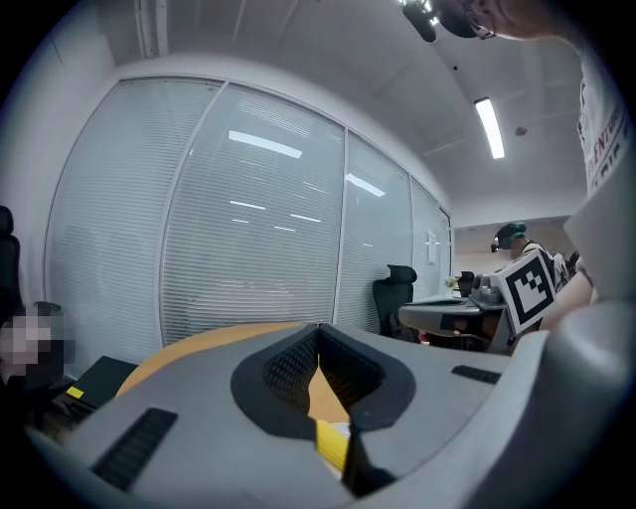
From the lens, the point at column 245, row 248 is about 775 mm away.
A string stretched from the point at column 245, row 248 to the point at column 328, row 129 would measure 1181 mm.
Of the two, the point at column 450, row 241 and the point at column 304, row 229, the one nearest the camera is the point at column 304, row 229.
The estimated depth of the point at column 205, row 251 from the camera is 672 mm.
